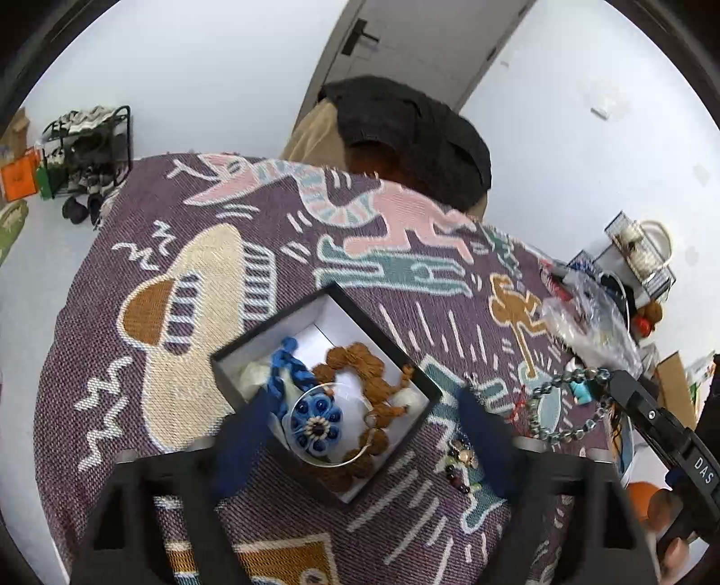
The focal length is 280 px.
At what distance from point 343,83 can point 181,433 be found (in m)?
0.687

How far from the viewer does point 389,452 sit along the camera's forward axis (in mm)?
159

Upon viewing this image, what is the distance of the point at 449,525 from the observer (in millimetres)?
181

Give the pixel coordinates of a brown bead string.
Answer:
(360, 362)

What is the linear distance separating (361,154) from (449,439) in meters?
0.546

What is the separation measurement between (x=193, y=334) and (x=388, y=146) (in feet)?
1.734

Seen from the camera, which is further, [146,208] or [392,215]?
[392,215]

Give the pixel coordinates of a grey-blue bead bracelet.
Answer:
[567, 405]

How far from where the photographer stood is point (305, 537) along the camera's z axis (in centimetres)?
14.3

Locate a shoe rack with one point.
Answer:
(88, 149)

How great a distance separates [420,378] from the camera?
188mm

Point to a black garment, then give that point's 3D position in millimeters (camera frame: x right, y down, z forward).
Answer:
(414, 135), at (121, -410, 539)

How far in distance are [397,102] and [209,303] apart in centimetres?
57.4

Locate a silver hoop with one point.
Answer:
[317, 425]

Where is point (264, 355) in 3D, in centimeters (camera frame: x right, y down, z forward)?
(-7.4, 3.2, 19.8)

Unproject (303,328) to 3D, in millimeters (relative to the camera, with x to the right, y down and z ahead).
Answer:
(-49, 13, 231)

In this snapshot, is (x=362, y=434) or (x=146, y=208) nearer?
(x=362, y=434)

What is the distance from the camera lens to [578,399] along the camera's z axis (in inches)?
13.75

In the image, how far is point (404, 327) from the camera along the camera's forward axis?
287 mm

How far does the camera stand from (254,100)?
1078mm

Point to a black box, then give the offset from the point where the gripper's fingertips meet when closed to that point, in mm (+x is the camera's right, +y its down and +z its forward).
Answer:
[378, 335], offset (12, -18, 68)

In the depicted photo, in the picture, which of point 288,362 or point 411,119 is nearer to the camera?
point 288,362

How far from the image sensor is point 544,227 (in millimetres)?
918
